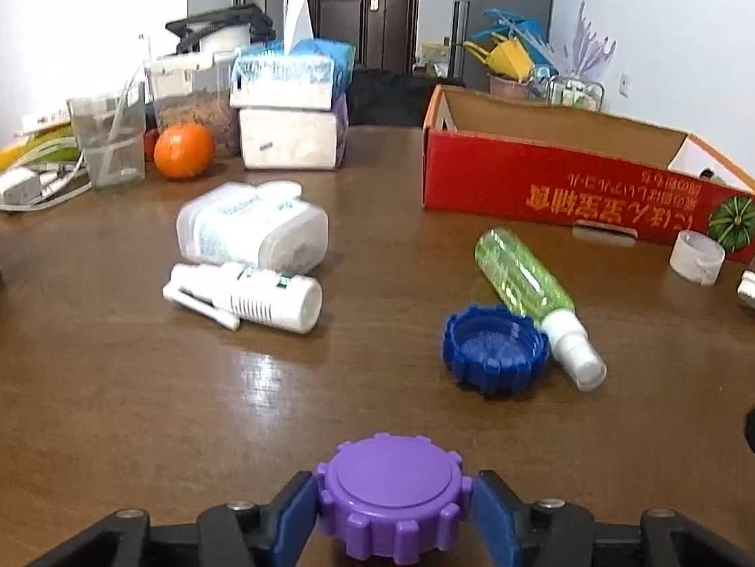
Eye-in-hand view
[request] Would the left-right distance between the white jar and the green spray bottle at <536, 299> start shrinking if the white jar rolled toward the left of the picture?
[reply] No
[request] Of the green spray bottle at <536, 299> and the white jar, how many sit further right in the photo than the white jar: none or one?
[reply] One
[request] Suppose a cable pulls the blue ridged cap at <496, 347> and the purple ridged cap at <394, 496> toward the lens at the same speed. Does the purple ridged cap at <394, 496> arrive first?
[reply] Yes
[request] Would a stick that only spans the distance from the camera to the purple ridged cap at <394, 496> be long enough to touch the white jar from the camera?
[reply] No
